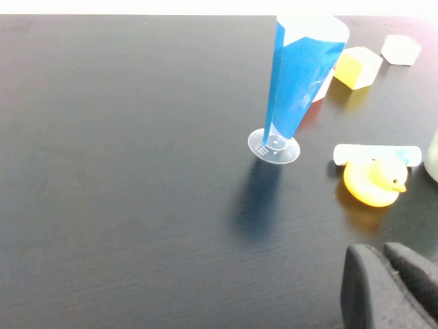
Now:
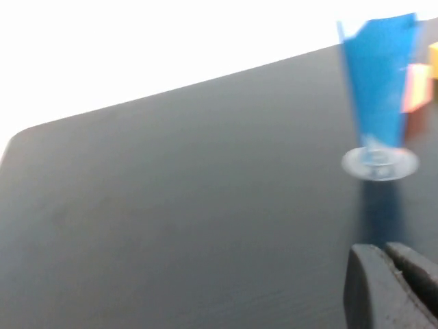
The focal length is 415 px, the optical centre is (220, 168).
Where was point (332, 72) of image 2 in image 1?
[255, 41]
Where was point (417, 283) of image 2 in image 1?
on the gripper
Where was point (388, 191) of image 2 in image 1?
[273, 173]
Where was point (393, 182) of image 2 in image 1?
[278, 166]
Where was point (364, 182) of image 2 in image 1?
[257, 161]
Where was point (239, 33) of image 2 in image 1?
out of view
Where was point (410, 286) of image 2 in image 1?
on the gripper
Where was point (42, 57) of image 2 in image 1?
out of view
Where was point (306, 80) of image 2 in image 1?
[231, 42]
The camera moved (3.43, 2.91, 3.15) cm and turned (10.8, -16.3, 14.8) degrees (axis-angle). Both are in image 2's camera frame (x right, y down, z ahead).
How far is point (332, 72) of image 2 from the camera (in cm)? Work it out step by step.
In image 1: (255, 41)
Lens distortion: small
Without the rotation = (255, 41) rotated by (-10.8, 16.3, -14.8) degrees = (350, 98)
Disparity in y = 98 - 72 = 26 px
Pixels from centre = 98 - 168 = -70 px
Depth = (focal length · move down - pixels from centre · move ahead) / disparity = (415 · 2.91 - (-70) · 3.15) / 26 = (1207.65 - (-220.5)) / 26 = 1428.15 / 26 = 54.9 cm
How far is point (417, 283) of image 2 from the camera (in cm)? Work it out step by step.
In image 1: it moves with the camera, so can't triangulate
Estimated depth ≈ 9.2 cm
